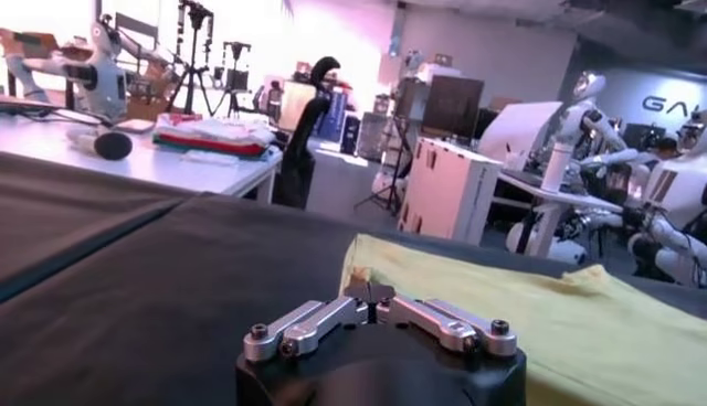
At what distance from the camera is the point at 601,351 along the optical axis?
0.397 metres

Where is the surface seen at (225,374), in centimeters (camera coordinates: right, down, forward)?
(-9.5, 12.6, 26.7)

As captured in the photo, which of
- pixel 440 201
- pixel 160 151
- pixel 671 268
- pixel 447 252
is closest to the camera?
pixel 447 252

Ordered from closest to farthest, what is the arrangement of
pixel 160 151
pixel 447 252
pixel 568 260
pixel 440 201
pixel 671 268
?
pixel 447 252 → pixel 160 151 → pixel 440 201 → pixel 671 268 → pixel 568 260

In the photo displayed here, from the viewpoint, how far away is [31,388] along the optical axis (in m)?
0.226

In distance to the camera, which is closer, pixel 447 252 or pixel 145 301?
pixel 145 301

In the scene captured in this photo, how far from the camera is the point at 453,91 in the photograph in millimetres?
2188

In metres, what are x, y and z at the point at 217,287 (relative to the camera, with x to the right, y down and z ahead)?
(-0.141, 0.085, 0.372)

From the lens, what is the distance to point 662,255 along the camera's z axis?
5.894 feet

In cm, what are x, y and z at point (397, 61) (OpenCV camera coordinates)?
(86.3, -286.6, 725.9)

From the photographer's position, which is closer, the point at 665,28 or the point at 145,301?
the point at 145,301

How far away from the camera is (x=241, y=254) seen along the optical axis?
44.9cm

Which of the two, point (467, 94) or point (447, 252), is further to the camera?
point (467, 94)

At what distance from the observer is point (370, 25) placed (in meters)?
7.067

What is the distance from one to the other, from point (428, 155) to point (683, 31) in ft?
22.788

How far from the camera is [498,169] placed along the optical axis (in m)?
1.247

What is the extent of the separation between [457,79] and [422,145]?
68.1 centimetres

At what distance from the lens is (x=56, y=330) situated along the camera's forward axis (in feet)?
0.899

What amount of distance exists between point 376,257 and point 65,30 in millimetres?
4703

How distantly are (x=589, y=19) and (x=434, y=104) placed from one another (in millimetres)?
5952

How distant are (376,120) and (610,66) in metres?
4.840

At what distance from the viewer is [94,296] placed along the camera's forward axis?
320mm

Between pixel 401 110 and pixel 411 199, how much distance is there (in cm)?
156.2
